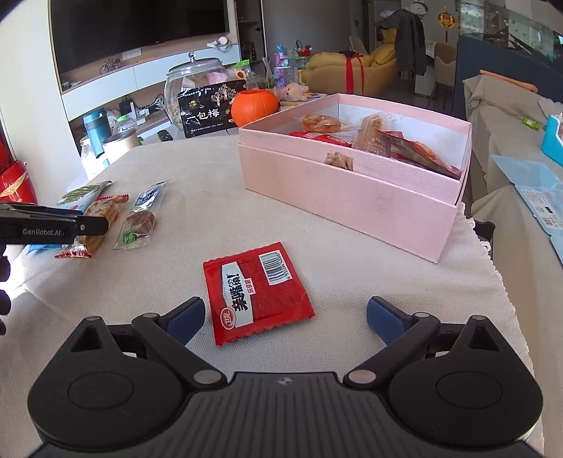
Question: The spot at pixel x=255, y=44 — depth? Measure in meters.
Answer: ~2.241 meters

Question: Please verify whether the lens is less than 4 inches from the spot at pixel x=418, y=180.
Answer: Nope

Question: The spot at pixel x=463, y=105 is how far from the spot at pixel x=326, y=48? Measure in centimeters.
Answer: ~322.3 centimeters

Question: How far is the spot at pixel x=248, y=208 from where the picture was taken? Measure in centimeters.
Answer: ~23.9 centimeters

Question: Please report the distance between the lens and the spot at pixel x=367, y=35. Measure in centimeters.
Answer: ~435.5 centimeters

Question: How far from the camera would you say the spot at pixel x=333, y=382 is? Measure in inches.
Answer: ~2.1 inches

